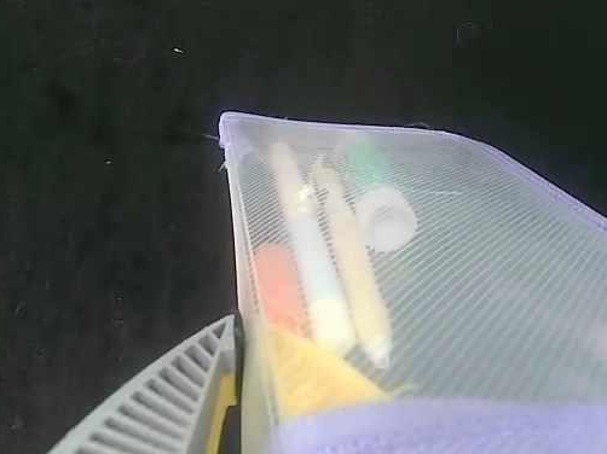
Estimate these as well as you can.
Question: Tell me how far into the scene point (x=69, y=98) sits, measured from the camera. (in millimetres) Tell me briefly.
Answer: Roughly 249 mm.

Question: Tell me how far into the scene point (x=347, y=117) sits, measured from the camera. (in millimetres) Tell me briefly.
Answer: Roughly 264 mm.

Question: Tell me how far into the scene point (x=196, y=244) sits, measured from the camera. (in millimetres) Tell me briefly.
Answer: Roughly 264 mm.

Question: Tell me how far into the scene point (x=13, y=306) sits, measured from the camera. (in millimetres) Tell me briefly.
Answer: Roughly 258 mm.

